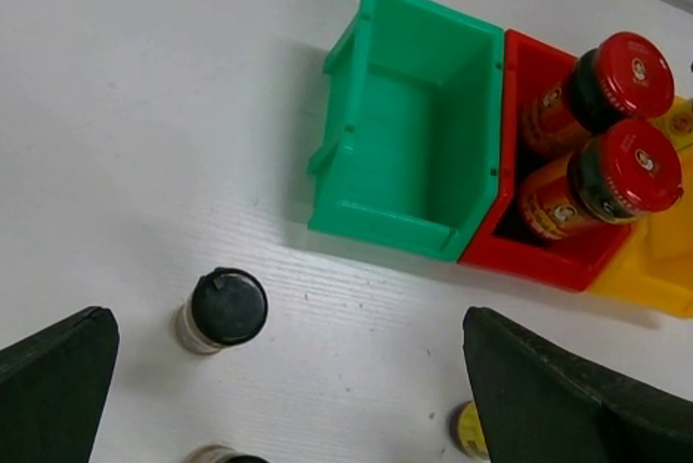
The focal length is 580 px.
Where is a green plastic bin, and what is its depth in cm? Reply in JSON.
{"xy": [404, 166], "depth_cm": 47.4}
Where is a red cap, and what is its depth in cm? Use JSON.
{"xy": [637, 83], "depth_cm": 38.9}
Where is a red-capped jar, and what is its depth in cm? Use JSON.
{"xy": [624, 176], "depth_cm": 36.4}
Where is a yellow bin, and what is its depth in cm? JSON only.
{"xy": [683, 253], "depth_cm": 51.3}
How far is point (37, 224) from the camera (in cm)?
37.6
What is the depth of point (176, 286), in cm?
39.6
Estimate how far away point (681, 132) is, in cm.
46.5
